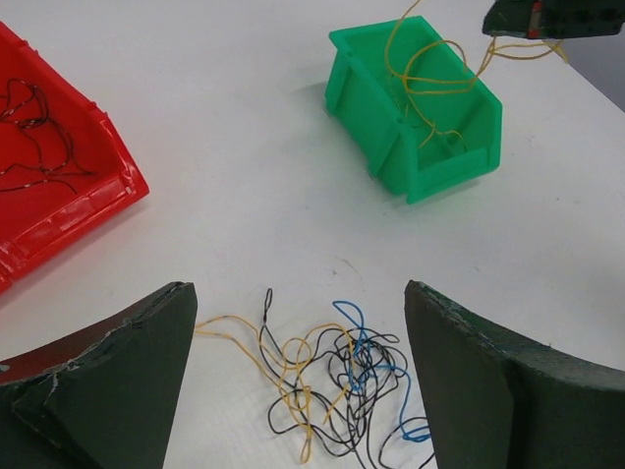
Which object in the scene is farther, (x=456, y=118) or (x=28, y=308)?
(x=456, y=118)

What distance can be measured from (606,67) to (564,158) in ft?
0.761

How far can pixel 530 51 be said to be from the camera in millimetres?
618

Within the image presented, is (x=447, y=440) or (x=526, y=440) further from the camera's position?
(x=447, y=440)

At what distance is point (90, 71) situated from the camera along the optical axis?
0.438 metres

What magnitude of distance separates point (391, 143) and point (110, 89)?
11.37 inches

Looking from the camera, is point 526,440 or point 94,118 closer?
point 526,440

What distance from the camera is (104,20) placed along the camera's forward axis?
48.1cm

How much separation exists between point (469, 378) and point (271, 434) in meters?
0.248

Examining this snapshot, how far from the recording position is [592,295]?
0.424 metres

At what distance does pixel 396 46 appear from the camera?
46.6 cm

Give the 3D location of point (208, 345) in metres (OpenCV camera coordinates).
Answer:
(-0.080, 0.086, 0.326)

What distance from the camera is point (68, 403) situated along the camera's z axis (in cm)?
6.9

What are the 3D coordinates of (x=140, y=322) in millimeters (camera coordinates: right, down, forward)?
(-41, 21, 100)

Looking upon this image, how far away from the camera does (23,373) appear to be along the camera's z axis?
68 millimetres

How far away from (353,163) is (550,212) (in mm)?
225

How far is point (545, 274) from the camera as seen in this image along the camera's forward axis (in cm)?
42.6

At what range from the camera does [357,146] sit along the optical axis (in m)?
0.459

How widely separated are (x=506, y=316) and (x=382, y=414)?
0.507ft

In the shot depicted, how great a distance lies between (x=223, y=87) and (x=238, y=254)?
20.2 cm

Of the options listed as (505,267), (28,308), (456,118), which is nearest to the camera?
(28,308)

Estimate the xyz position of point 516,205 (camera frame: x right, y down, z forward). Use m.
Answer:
(0.220, -0.032, 0.465)

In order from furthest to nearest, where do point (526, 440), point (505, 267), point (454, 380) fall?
point (505, 267) > point (454, 380) > point (526, 440)
